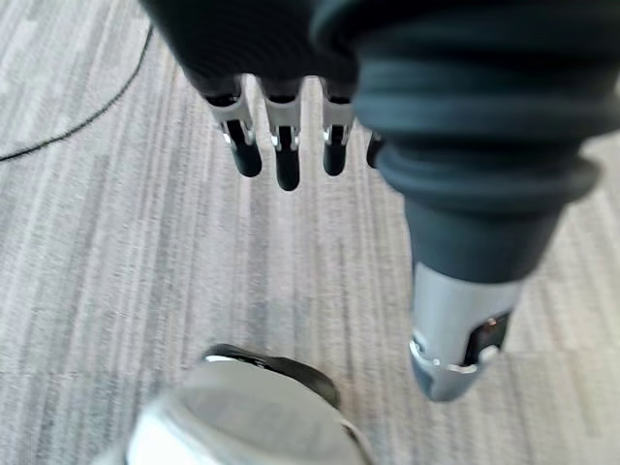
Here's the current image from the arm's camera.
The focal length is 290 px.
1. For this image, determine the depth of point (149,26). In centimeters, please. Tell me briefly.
The depth of point (149,26) is 59.5 cm.
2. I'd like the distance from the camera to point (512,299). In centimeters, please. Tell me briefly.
The range from the camera to point (512,299) is 6.4 cm.
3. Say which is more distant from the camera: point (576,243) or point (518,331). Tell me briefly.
Given point (576,243) and point (518,331), the farther one from the lens is point (576,243).
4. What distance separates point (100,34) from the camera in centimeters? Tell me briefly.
Seen from the camera, point (100,34) lies at a depth of 57.5 cm.
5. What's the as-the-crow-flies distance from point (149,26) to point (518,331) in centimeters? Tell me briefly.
Point (518,331) lies at a distance from point (149,26) of about 89.3 cm.
